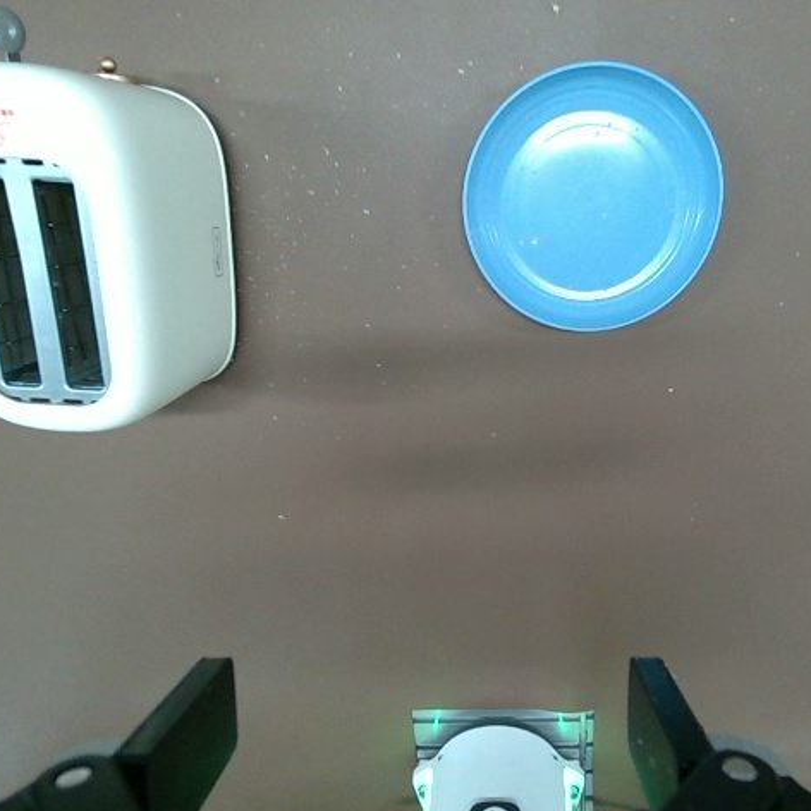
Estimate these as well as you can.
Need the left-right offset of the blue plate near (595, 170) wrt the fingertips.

Right: 10.2 cm

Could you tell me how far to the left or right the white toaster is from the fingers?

Left: 24.8 cm

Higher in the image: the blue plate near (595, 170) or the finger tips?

The blue plate near (595, 170)

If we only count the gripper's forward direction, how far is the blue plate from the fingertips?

37.5 cm

